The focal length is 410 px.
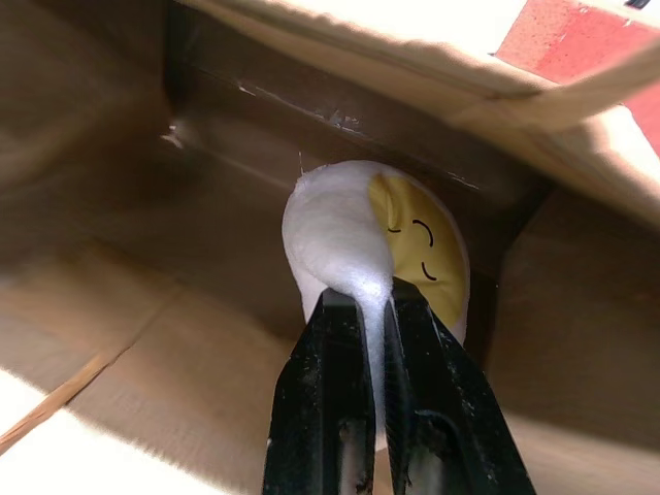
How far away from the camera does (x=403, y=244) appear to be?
0.391 ft

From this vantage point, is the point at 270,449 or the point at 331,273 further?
the point at 331,273

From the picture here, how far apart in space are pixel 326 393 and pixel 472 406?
2.3 cm

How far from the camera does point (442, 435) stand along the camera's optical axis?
6.1 centimetres

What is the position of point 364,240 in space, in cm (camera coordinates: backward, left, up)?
(-9.5, -0.9, 0.2)

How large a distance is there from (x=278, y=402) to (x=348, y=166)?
0.08 meters

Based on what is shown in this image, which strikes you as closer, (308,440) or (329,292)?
(308,440)

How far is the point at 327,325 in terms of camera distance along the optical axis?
0.07m

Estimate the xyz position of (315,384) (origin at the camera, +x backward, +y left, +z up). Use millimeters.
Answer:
(-65, 2, -22)

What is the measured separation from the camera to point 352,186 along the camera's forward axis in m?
0.12

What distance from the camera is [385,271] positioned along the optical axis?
8.6 cm

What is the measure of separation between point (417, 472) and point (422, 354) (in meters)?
0.02

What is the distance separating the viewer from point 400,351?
7.0cm

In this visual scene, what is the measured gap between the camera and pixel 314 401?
2.47 inches

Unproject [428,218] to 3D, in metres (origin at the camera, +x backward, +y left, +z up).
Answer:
(-0.131, -0.033, 0.009)

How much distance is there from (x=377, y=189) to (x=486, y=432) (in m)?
0.08

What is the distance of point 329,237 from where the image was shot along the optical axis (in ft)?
0.32

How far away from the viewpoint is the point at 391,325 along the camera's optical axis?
0.249 ft
